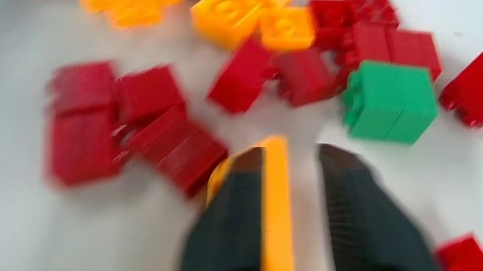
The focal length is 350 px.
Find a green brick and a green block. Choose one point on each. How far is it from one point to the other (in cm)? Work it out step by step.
Green brick: pixel (418, 114), depth ≈ 16.6 cm
Green block: pixel (372, 98), depth ≈ 16.6 cm
Offset in the image plane ≈ 2.4 cm
Depth offset = 16.6 - 16.6 = 0.0 cm
Straight-line distance = √(offset in the image plane² + depth offset²) = √(2.4² + 0.0²) = 2.4 cm
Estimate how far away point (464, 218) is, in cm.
16.8
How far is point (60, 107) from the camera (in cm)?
15.6
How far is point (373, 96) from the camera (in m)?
0.167
